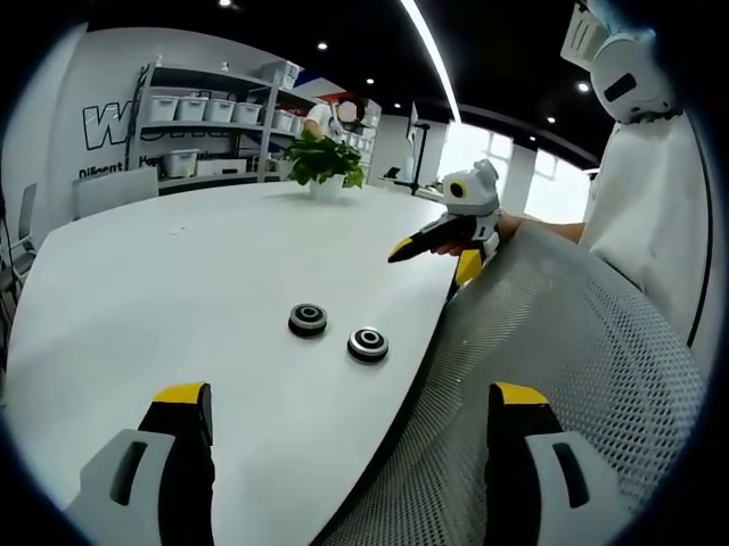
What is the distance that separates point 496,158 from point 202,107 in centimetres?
534.1

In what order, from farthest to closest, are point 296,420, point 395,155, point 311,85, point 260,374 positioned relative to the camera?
1. point 395,155
2. point 311,85
3. point 260,374
4. point 296,420

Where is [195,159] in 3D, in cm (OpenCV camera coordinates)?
(-160.7, -115.2, 172.5)

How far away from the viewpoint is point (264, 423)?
157mm

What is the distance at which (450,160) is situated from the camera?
4.743 metres

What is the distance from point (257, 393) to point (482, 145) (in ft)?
19.144

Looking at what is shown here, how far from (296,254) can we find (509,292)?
0.373 m

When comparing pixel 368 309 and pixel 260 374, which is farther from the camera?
pixel 368 309

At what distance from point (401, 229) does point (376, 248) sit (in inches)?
10.13

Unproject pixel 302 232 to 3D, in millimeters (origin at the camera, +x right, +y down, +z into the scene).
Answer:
(-147, -115, 583)

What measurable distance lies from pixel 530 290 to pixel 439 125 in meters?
5.830

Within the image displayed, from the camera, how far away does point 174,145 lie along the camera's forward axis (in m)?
1.639

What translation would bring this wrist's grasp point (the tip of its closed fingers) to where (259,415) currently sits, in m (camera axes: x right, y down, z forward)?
(-0.087, 0.054, 0.047)

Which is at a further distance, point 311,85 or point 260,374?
point 311,85

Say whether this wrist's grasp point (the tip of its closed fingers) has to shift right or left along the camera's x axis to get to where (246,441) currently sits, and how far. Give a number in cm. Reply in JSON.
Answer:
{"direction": "left", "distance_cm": 9.1}

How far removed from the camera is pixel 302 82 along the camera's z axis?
2.666m

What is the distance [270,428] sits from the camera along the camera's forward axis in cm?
15.5

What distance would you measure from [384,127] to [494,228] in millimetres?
5904

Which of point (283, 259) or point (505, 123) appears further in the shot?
point (505, 123)

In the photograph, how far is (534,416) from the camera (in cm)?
6.2

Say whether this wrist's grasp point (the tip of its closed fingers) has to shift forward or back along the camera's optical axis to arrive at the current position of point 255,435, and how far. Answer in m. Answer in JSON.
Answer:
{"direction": "forward", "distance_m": 0.030}

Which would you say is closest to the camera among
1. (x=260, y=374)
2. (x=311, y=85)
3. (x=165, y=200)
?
(x=260, y=374)

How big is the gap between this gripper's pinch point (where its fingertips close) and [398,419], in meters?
0.107

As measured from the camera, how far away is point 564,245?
0.203 meters

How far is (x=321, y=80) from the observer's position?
9.601ft

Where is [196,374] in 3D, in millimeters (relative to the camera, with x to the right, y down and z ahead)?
(-156, 91, 177)

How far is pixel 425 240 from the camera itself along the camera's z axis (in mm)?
341
